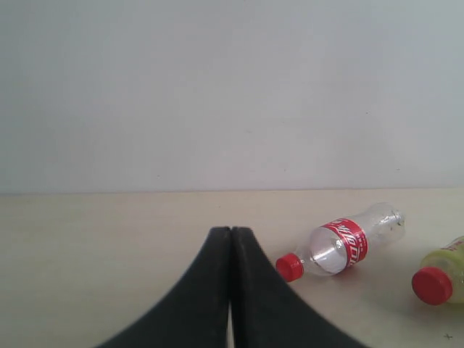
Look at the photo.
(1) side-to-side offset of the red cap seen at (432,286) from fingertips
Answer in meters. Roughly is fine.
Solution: Right 0.23 meters.
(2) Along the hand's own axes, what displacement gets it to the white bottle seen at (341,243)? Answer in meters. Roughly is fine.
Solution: Right 0.14 meters, down 0.19 meters and forward 0.29 meters.
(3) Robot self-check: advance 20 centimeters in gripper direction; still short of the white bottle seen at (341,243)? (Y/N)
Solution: Y.
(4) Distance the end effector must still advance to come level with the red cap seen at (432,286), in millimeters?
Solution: About 238 millimeters.
